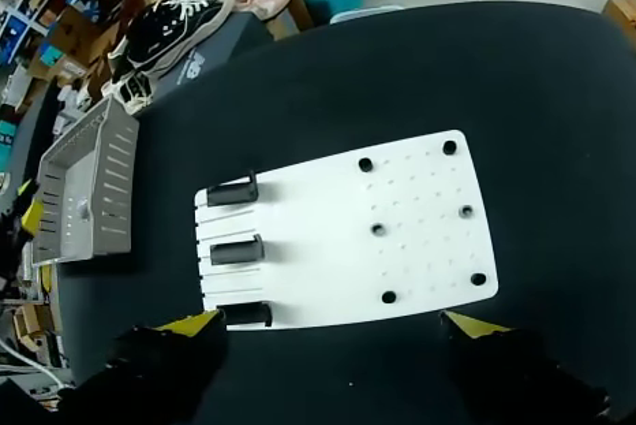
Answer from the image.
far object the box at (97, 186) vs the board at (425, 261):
The box
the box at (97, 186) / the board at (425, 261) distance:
40.6 cm
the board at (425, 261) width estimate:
15.8 cm
